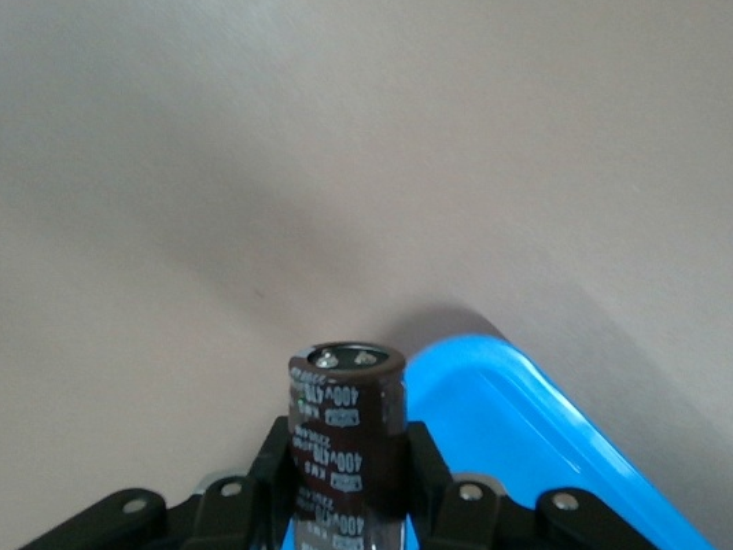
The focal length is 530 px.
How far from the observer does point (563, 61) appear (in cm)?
24.7

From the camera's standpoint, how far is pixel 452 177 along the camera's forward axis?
259mm

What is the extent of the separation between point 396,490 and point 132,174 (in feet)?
0.702

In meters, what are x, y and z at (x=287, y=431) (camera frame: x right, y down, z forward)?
(-0.022, 0.044, 0.151)

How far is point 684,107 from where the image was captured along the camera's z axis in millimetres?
246

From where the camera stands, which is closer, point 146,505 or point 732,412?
point 146,505

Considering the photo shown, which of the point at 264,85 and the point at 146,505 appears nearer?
the point at 146,505

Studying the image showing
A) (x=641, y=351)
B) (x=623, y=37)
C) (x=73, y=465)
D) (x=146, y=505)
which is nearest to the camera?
(x=146, y=505)

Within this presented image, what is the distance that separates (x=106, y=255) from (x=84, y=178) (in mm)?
40

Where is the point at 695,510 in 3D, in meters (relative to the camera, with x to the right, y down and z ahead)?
(0.174, 0.125, 0.274)

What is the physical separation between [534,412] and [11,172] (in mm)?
292

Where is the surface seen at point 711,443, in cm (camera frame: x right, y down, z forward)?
(17.9, 8.8, 26.9)

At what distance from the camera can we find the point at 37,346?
28.9cm

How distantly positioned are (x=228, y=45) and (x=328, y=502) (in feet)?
0.718

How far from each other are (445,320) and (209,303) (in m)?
0.122

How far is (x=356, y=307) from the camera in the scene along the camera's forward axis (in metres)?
0.273

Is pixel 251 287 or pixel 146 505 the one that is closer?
pixel 146 505

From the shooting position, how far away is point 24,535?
0.307 m

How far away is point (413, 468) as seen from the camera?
13.4 cm

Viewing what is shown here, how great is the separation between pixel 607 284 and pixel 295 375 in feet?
0.620

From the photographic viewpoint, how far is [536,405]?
0.239 metres

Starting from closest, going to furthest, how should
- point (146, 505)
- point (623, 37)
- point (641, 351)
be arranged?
point (146, 505)
point (623, 37)
point (641, 351)

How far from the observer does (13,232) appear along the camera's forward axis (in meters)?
0.281
